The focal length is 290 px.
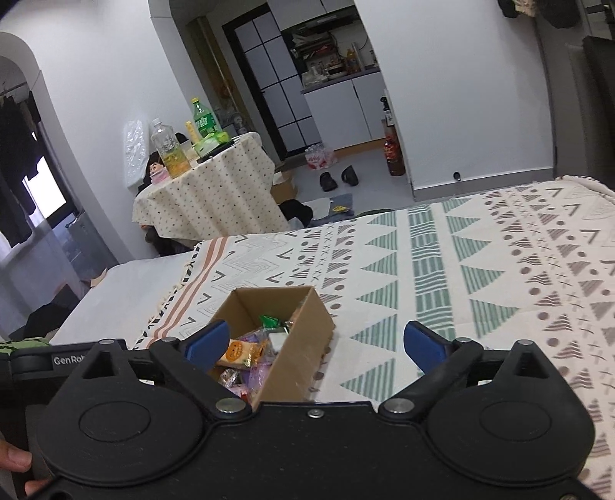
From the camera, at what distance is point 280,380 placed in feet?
0.971

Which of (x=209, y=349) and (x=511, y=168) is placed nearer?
(x=209, y=349)

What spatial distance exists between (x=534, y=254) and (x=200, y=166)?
949 mm

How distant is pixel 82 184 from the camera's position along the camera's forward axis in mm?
1284

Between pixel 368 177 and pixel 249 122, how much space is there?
187.6 cm

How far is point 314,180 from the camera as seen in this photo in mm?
2464

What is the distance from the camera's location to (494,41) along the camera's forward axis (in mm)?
918

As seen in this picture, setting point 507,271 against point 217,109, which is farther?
point 217,109

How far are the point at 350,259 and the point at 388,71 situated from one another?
3.758ft

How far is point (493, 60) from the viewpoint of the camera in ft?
3.242

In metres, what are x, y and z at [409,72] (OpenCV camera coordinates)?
(0.472, -0.902, 1.178)

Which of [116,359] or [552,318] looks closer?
[116,359]

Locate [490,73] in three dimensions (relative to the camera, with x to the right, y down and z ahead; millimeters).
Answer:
(890, -910, 1040)

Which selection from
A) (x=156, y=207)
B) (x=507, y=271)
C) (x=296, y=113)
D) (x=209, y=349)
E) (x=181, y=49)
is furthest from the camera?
(x=296, y=113)

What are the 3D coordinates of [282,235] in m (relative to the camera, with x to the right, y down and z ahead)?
(-0.091, -0.049, 0.785)

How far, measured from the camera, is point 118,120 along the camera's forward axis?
1432 mm

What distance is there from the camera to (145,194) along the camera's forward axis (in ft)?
3.117

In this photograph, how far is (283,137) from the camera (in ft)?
10.845

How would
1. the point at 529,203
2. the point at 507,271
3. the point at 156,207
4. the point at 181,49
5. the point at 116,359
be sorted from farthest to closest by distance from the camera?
the point at 181,49 > the point at 156,207 > the point at 529,203 > the point at 507,271 > the point at 116,359

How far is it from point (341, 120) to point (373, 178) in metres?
0.898

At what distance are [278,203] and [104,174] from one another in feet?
4.226

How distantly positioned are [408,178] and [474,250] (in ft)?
4.721

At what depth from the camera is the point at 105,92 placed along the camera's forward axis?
128.7cm
